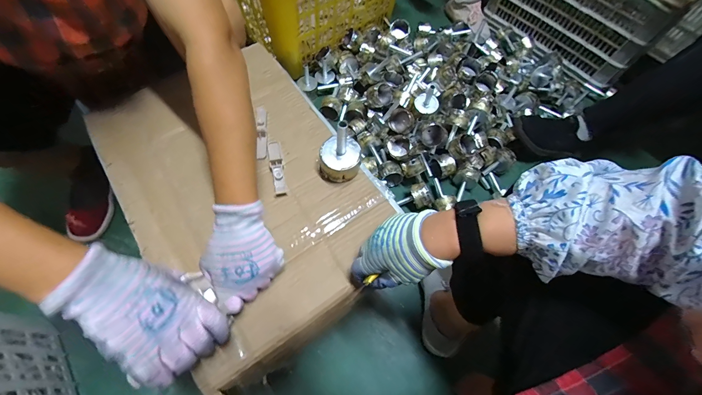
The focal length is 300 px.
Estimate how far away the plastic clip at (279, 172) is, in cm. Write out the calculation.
Edges: (272, 141), (282, 196)
True size ≈ 8.7 cm
Apparent size = sqrt((282 - 272)^2 + (196 - 141)^2) = 56 px
Depth = focal length * true size / apparent size = 300 * 8.7 / 56 = 46.6 cm
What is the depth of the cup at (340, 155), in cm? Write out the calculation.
Edges: (341, 120), (341, 182)
True size ≈ 9.1 cm
Apparent size = 182 - 120 = 62 px
Depth = focal length * true size / apparent size = 300 * 9.1 / 62 = 44.0 cm
